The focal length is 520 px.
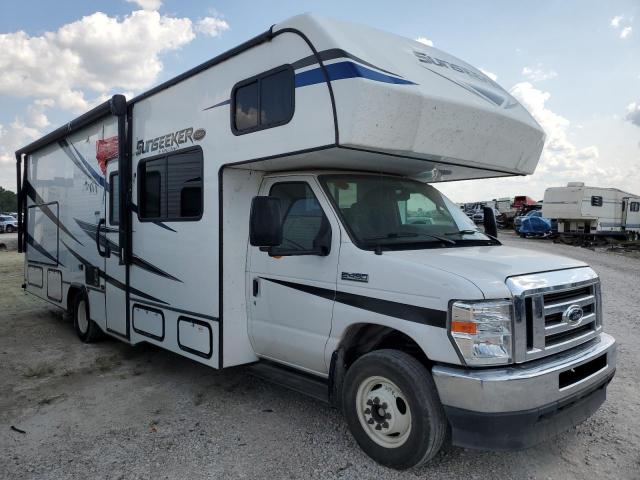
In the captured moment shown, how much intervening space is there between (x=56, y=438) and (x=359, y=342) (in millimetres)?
2610

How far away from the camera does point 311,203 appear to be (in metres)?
4.30

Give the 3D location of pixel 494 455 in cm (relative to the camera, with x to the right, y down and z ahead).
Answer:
(131, 162, 388)

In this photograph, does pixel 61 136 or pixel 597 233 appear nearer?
pixel 61 136

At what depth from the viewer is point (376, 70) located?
371 cm

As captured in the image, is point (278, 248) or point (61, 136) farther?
point (61, 136)

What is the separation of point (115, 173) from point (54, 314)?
4.43 metres

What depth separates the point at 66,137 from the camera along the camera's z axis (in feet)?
24.8

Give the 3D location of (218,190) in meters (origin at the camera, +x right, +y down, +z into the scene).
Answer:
(-0.93, -0.45, 4.75)

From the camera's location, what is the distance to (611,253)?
2311 centimetres

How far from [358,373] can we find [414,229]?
51.0 inches

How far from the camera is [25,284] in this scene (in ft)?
30.9

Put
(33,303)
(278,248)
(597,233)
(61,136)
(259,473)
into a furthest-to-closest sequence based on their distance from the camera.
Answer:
1. (597,233)
2. (33,303)
3. (61,136)
4. (278,248)
5. (259,473)

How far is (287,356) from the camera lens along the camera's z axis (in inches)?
176

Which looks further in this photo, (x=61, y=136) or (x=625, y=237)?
(x=625, y=237)

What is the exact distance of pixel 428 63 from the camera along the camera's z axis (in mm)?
4445

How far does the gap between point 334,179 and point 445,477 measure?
2401 millimetres

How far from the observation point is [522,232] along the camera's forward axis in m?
30.7

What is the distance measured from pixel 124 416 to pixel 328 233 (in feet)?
8.34

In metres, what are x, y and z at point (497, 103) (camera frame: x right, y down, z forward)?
(1.60, -1.23, 4.66)

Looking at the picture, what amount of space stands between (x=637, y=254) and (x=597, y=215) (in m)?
5.33

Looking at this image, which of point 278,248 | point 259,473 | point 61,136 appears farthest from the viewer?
point 61,136

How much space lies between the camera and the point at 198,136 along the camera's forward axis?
198 inches
